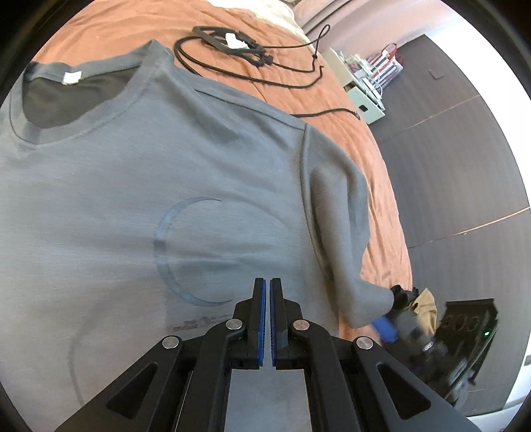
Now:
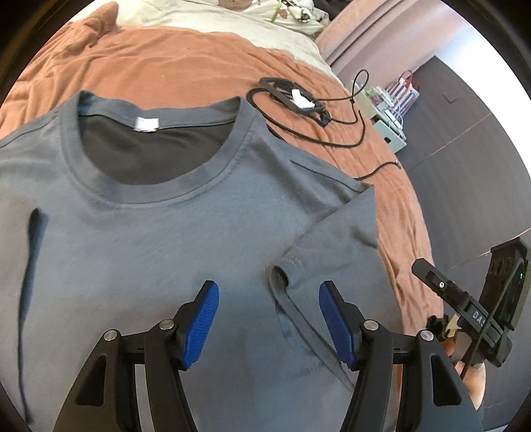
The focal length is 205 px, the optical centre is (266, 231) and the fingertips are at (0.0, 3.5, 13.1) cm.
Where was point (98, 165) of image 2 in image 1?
[28, 117]
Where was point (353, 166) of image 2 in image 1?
[290, 103]
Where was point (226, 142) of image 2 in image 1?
[132, 79]
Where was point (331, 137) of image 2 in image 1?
[264, 75]
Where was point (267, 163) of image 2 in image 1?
[168, 94]
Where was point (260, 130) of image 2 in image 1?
[163, 64]
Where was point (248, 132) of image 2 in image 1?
[152, 67]
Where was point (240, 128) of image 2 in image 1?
[146, 65]
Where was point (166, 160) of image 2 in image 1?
[79, 103]
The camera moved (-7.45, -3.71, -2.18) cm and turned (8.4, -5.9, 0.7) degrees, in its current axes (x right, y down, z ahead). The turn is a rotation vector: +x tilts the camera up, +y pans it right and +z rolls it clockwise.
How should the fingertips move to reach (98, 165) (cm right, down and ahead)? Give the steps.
Same point in image 1: (28, 117)
Lens distortion: too large to triangulate
Depth ≈ 11.4 cm
Right of the camera ≈ -13.2 cm
Down from the camera ≈ -5.1 cm
Offset = (right, down, depth) - fingertips = (-13.2, -5.1, 11.4) - (0.0, 3.5, 13.1) = (-13.2, -8.6, -1.7) cm
If I closed now, would that point be between the fingertips? no
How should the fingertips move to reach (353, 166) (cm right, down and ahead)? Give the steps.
Same point in image 1: (290, 103)
Lens distortion: too large to triangulate
Depth ≈ 27.2 cm
Right of the camera ≈ 12.9 cm
Down from the camera ≈ -9.6 cm
Offset = (right, down, depth) - fingertips = (12.9, -9.6, 27.2) - (0.0, 3.5, 13.1) = (12.9, -13.1, 14.1) cm
If I closed now, would that point be between the fingertips? no
